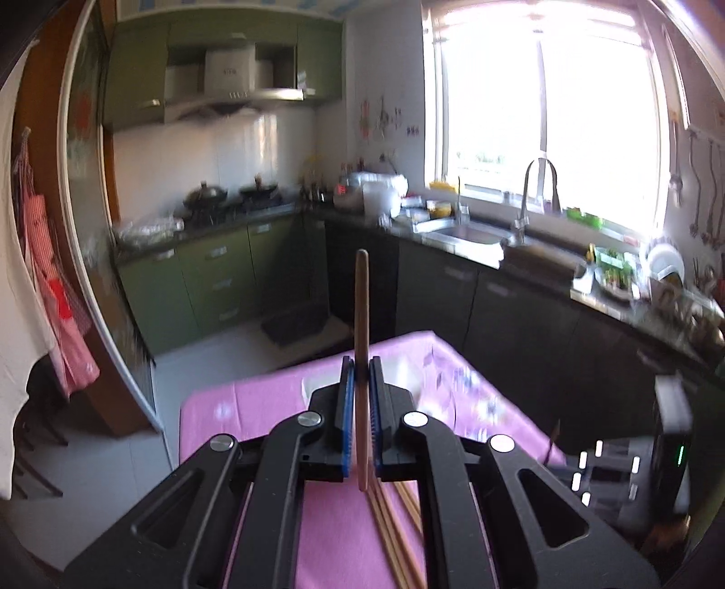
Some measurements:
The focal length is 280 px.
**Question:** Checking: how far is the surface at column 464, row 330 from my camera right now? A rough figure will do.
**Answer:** 4 feet

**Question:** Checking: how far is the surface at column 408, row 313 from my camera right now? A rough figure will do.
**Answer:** 4 feet

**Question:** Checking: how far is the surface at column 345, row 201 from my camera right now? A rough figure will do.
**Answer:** 5 feet

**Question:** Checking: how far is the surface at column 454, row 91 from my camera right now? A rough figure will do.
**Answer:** 4 feet

